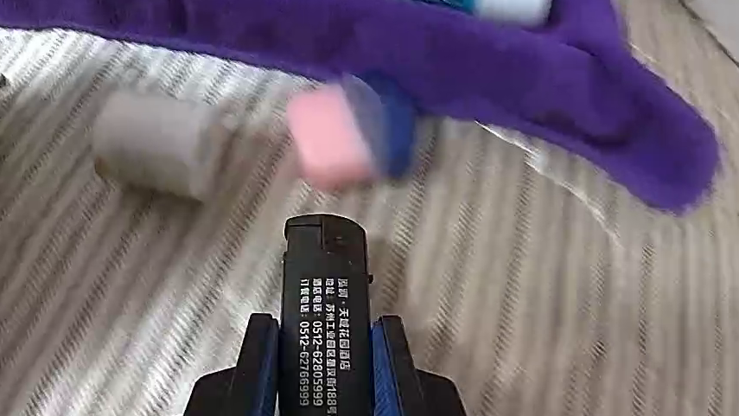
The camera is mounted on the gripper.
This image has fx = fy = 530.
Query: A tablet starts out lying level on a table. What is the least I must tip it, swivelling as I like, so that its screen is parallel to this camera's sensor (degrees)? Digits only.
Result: 33
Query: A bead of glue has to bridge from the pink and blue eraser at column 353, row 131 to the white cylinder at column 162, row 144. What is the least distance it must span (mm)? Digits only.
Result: 19
